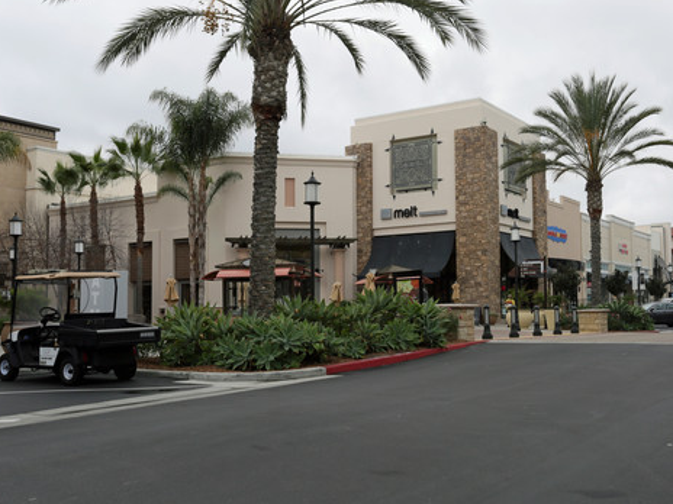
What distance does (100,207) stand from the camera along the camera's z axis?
43.3m

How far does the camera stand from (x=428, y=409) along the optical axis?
9.12 meters

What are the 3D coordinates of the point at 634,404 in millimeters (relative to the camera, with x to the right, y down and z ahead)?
(3879, 1994, 9210)

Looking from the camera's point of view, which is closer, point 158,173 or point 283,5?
point 283,5

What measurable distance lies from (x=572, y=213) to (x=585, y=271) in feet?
15.7

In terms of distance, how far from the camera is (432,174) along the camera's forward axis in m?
38.3

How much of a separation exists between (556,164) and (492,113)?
8982 millimetres

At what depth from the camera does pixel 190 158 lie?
119 feet

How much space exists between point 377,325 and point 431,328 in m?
1.79

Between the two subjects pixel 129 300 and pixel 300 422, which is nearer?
pixel 300 422

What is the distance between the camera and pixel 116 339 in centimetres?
1253

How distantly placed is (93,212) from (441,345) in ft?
81.0

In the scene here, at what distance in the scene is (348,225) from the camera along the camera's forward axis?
3968 centimetres

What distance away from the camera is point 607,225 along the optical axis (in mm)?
57155

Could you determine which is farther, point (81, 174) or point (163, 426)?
point (81, 174)

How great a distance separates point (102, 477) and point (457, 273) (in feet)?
107

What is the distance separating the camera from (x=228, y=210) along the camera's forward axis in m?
38.3

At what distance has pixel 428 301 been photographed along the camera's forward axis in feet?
62.3

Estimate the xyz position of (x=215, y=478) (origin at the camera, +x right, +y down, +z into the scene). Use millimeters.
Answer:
(-943, 1775, 5729)

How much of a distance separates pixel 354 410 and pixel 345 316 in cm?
778

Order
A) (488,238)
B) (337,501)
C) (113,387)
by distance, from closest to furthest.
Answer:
(337,501) → (113,387) → (488,238)

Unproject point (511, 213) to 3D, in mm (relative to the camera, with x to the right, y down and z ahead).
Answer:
(9489, -2086, 38773)

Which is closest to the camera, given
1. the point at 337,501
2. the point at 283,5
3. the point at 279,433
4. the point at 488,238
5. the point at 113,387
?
the point at 337,501
